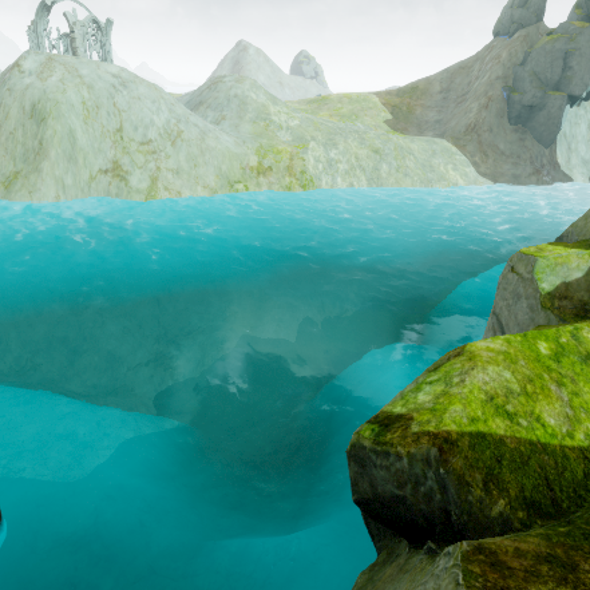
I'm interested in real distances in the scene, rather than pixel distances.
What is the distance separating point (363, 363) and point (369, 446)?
40.9 ft

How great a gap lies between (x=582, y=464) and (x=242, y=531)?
8640 millimetres

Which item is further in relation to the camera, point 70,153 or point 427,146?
point 427,146

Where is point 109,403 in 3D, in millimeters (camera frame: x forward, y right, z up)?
(20125, -8770, -4988)

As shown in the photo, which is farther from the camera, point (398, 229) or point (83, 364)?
point (398, 229)

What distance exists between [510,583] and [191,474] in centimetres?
1178

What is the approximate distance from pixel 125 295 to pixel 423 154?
98.1 ft

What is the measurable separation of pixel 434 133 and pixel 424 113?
13.5 feet

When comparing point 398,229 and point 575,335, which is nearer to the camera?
point 575,335

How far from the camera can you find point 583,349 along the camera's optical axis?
22.8 feet

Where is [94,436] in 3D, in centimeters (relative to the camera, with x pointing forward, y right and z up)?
(1306, -611, -424)

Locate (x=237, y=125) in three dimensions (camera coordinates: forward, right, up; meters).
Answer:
(36.24, -5.09, 15.03)

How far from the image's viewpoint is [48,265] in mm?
23714

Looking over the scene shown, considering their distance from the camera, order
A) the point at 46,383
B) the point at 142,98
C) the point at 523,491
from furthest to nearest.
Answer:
the point at 142,98 > the point at 46,383 > the point at 523,491

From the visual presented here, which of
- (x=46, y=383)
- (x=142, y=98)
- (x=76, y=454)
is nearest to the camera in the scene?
(x=76, y=454)

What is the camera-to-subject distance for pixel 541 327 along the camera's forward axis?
887 centimetres

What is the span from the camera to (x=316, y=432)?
1661cm

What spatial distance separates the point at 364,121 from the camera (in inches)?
1825

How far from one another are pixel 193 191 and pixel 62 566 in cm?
2428

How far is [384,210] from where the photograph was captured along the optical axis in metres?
35.4

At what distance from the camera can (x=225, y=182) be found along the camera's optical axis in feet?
103

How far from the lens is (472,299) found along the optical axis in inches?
888

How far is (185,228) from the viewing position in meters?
28.0
